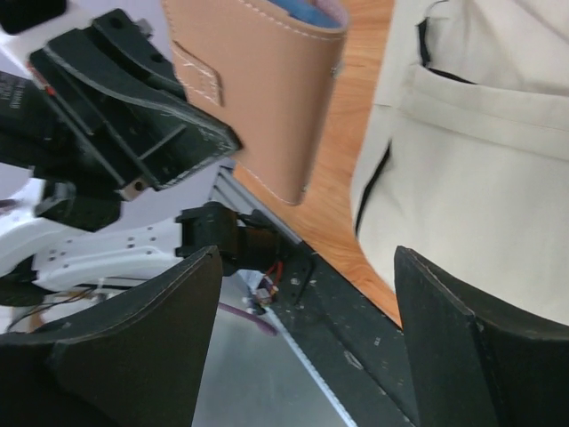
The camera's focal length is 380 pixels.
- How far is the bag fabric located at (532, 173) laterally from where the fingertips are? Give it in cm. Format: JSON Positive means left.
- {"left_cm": -15.1}
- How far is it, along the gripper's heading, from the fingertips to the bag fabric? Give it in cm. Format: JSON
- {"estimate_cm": 9.5}
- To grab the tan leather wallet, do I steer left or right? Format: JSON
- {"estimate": "left"}
